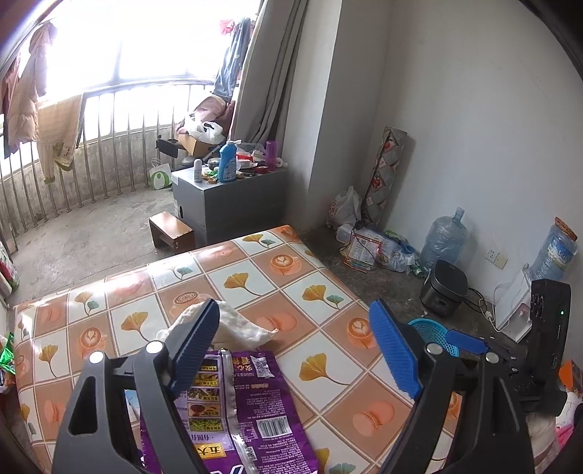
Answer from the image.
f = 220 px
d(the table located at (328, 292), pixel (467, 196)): 136.5 centimetres
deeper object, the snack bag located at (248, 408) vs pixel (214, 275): pixel (214, 275)
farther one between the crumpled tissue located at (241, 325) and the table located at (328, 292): the table
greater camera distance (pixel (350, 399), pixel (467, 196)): pixel (467, 196)
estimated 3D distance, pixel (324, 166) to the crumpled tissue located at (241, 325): 121.2 centimetres
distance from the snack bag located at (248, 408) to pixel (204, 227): 91.0 centimetres
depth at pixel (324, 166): 131.4 centimetres
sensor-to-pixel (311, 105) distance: 110.2 centimetres
